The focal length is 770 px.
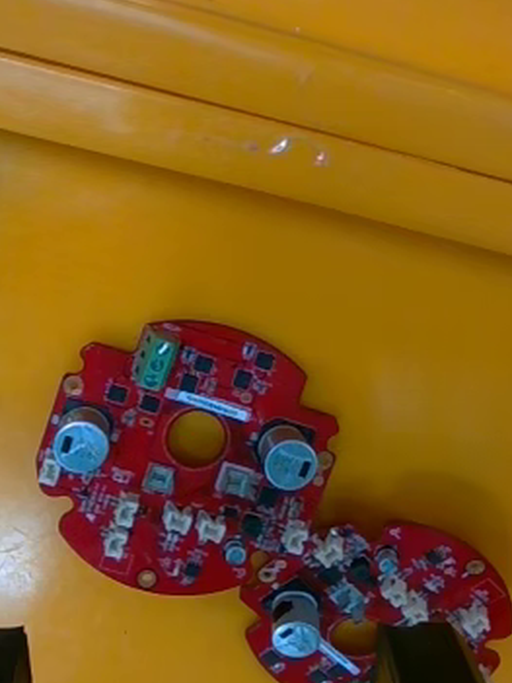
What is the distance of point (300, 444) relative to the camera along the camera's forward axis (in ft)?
0.77

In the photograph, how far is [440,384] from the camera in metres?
0.26

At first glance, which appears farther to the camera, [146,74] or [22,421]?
[22,421]

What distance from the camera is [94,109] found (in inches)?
6.05

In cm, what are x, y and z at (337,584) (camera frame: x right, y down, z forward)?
(2.7, 8.2, 26.7)

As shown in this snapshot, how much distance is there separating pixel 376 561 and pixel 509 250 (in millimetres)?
129

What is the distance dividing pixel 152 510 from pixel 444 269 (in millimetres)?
120

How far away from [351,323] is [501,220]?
0.269 ft

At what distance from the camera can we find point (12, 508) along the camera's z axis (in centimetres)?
25.9

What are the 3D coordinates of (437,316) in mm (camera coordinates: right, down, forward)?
(57, -8, 247)

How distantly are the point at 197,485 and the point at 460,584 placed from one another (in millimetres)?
95

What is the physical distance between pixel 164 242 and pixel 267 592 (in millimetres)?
127

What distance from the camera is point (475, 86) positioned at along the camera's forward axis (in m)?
0.22

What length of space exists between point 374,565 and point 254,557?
4.0 centimetres

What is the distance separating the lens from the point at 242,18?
208 millimetres

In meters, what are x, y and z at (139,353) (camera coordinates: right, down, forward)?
(-0.036, 0.003, 0.237)

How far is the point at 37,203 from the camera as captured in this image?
222 millimetres

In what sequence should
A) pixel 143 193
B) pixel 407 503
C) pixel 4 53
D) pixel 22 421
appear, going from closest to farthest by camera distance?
pixel 4 53 → pixel 143 193 → pixel 22 421 → pixel 407 503

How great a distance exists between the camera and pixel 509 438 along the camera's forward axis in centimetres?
26.5

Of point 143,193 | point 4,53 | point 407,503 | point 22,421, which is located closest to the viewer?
point 4,53

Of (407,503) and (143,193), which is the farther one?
(407,503)

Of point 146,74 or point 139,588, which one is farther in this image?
point 139,588

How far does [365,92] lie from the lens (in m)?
0.16
